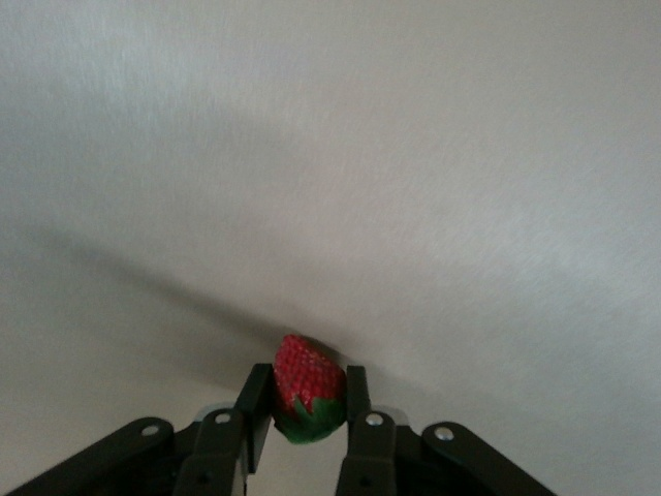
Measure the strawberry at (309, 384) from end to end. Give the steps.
Physical span: about 3.5 cm
Opposite edges: (309, 343), (309, 441)
Span in pixels = 441 - 343 = 98 px
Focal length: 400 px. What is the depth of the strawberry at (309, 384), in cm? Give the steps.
Distance = focal length * physical span / span in pixels = 400 * 3.5 / 98 = 14.3 cm
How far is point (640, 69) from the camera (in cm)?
14.8
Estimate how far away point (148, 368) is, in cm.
16.1
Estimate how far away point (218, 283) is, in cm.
15.7
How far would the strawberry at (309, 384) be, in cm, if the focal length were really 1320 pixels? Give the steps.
Distance = focal length * physical span / span in pixels = 1320 * 3.5 / 98 = 47.1 cm
